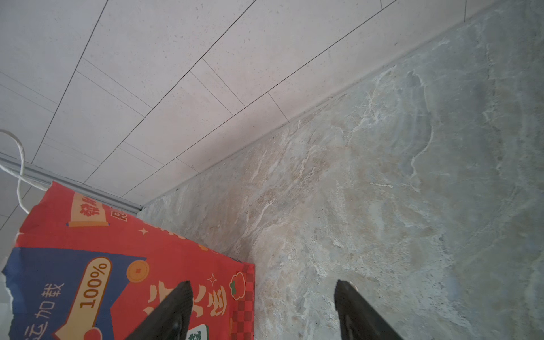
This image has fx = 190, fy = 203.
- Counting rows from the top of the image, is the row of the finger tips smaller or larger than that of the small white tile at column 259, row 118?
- The row number is larger for the finger tips.
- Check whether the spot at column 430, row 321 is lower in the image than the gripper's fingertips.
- Yes.
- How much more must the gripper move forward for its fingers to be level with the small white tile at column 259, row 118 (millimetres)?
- Close to 398 mm.
